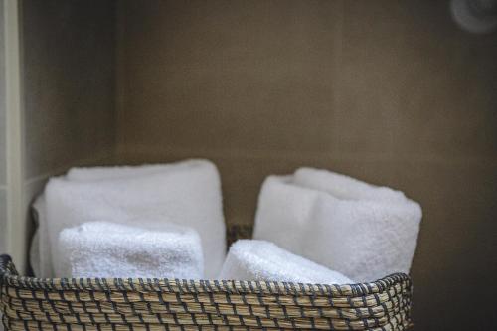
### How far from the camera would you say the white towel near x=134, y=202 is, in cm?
approx. 86.6 cm

